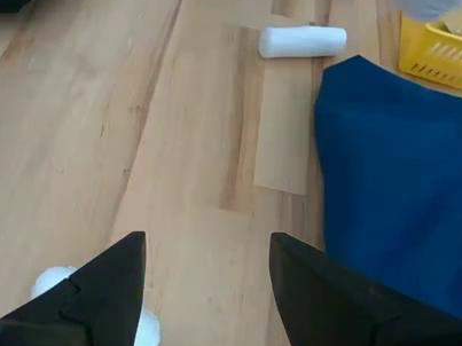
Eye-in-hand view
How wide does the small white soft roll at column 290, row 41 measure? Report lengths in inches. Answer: 1 inch
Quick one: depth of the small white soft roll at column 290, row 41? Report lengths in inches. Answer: 13 inches
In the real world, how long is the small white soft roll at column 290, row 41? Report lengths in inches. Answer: 3 inches
